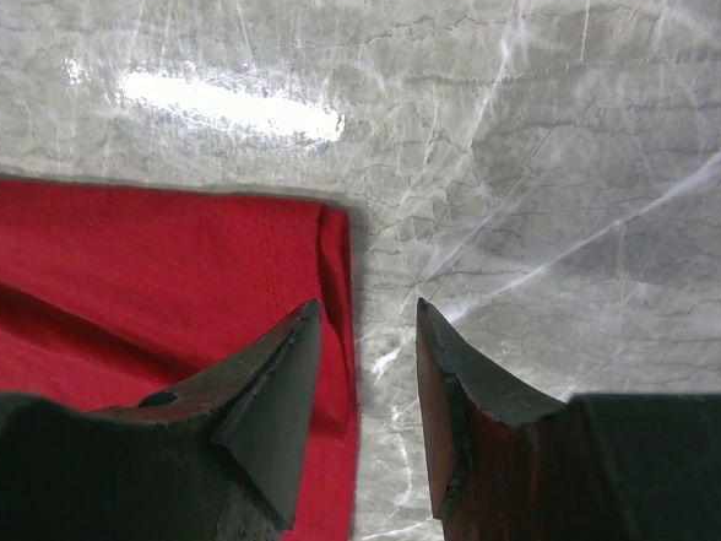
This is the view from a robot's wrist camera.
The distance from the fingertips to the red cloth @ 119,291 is 5.1 in.
